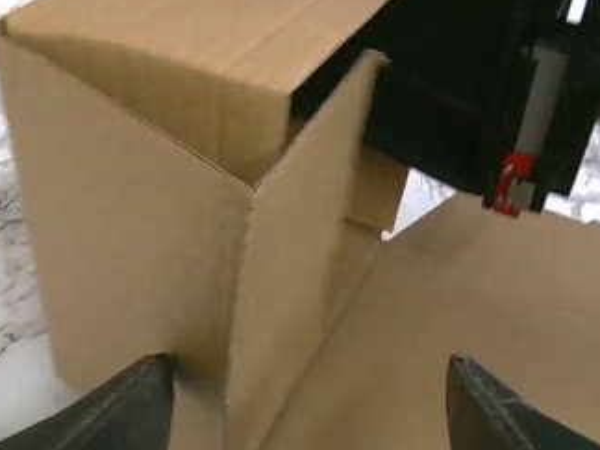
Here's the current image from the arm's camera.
> I need to know whether the box at (147, 87) is less than 100 mm from the hand's fingertips.
yes
